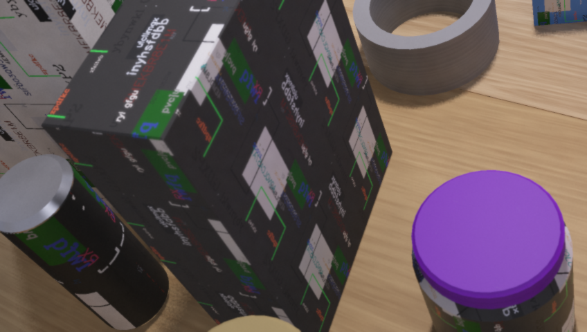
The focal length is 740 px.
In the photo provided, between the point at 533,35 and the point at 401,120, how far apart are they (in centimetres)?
11.7

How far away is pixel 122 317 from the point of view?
1.564 ft

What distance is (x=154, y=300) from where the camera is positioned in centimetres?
48.4

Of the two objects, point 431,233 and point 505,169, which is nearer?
point 431,233

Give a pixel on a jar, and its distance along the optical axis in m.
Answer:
(493, 256), 0.340 m

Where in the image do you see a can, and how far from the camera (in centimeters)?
(80, 242), 41.9 centimeters

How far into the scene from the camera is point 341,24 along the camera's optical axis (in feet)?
1.36

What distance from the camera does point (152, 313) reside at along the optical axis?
488 mm

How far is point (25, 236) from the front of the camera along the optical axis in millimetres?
399

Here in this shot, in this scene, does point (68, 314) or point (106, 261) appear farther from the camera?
point (68, 314)

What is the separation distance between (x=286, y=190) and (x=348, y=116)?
0.08m

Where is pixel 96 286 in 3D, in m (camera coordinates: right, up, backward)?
(-0.119, -0.073, -0.446)

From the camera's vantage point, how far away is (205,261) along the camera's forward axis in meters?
0.37

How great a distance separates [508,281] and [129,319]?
257mm

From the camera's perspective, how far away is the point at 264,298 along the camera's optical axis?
0.38 m

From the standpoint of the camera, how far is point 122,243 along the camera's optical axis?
449 millimetres

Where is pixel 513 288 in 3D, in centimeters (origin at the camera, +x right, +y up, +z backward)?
(9.8, -5.4, -32.8)

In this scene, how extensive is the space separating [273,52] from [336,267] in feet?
0.52

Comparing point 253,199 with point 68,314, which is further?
point 68,314
